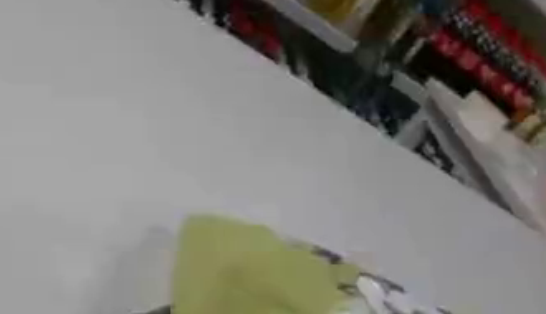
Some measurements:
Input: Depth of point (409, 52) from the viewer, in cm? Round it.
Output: 129 centimeters
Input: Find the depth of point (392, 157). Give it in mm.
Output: 608 millimeters
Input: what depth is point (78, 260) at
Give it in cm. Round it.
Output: 22 centimeters
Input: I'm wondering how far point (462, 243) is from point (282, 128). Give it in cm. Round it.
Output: 22 centimeters
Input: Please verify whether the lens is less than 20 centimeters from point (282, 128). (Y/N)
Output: N
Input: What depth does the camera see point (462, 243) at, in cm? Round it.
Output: 53 centimeters
